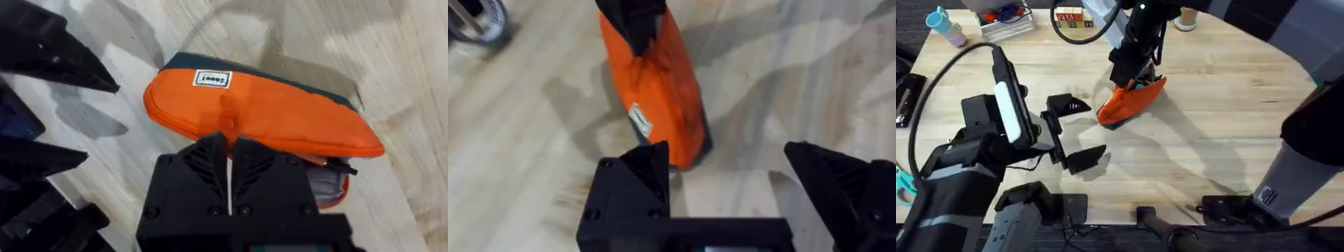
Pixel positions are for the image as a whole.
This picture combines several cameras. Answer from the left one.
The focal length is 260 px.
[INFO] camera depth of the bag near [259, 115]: 224 millimeters
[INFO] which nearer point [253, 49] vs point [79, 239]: Point [253, 49]
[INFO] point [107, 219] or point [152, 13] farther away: Point [107, 219]
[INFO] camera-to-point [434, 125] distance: 282 millimeters
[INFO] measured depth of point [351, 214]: 344 millimeters
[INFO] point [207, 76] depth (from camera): 255 millimeters
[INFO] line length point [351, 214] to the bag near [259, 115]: 224 millimeters
